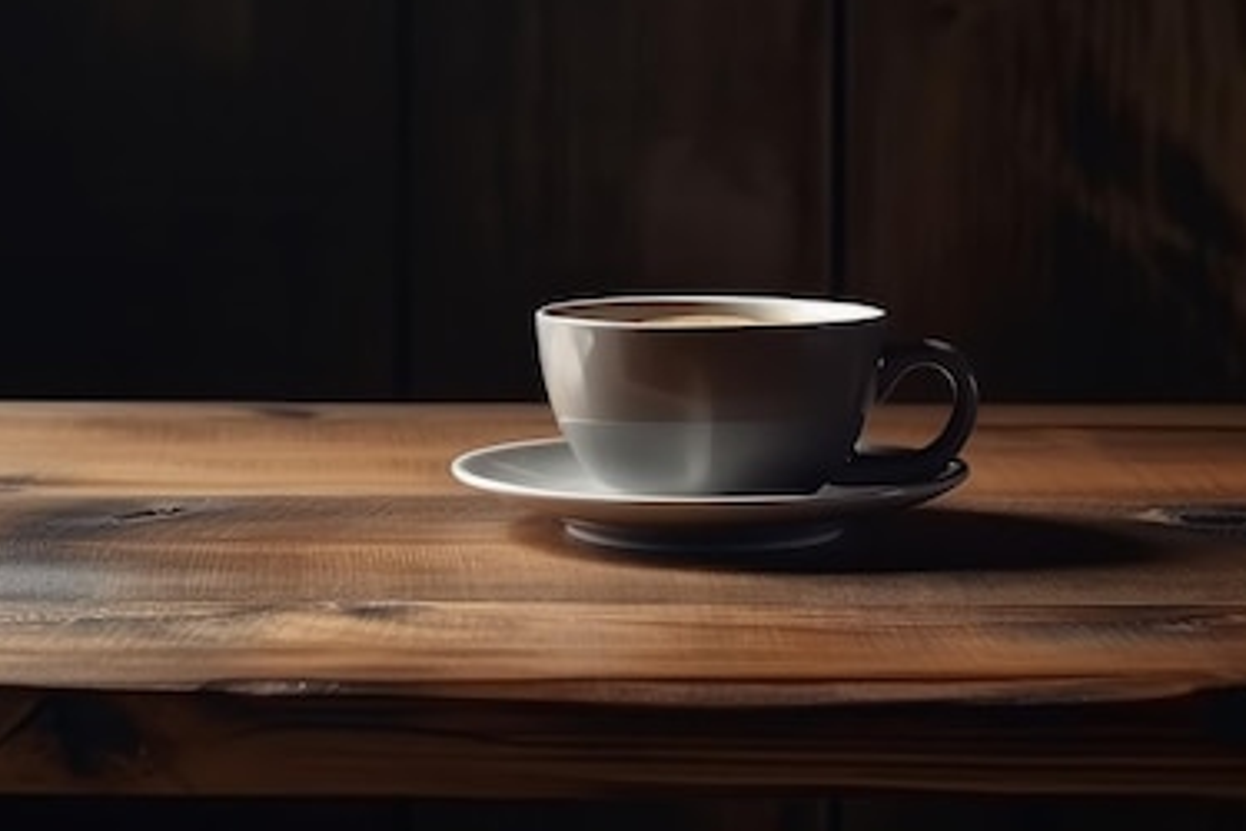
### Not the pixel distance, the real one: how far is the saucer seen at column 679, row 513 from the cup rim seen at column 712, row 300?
about 12.9 centimetres

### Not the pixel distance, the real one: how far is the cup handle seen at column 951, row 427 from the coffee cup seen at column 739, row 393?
about 8.6 centimetres

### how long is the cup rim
about 10.2 centimetres

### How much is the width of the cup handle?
about 3.0 centimetres

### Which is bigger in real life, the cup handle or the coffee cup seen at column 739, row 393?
the coffee cup

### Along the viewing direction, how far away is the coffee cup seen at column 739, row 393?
about 116.3 centimetres

